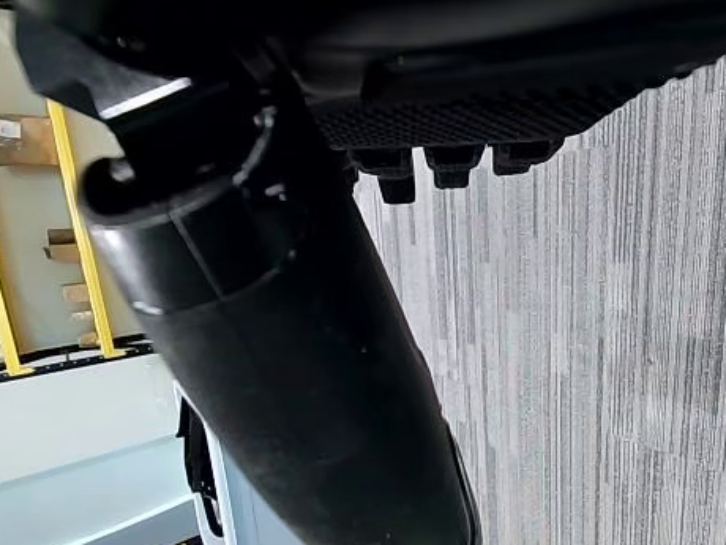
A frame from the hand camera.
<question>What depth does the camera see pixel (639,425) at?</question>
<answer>25.4 in, roughly.</answer>
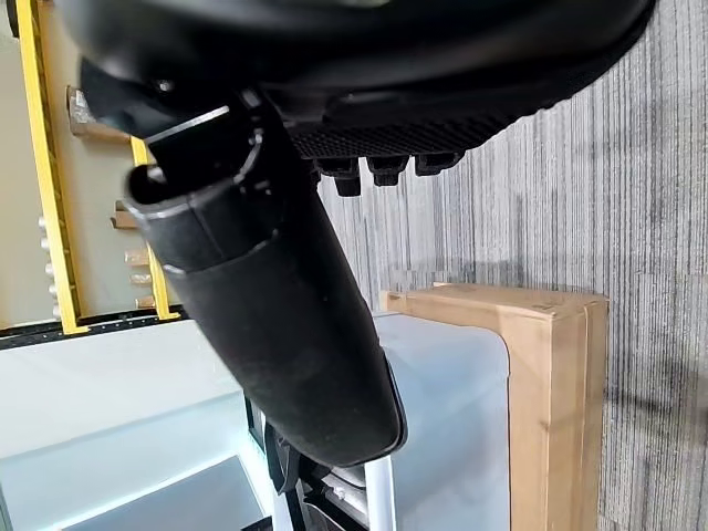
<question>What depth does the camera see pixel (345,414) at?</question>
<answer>3.1 in, roughly.</answer>
